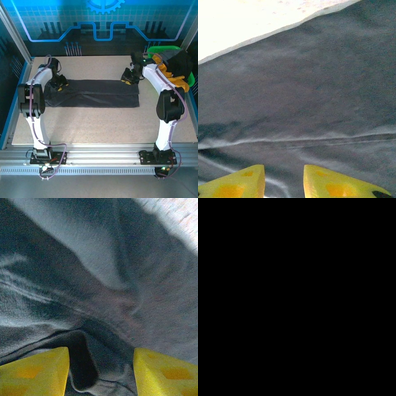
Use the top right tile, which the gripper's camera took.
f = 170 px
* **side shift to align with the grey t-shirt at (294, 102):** Right by 14 mm.
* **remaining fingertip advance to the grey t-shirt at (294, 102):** 129 mm.
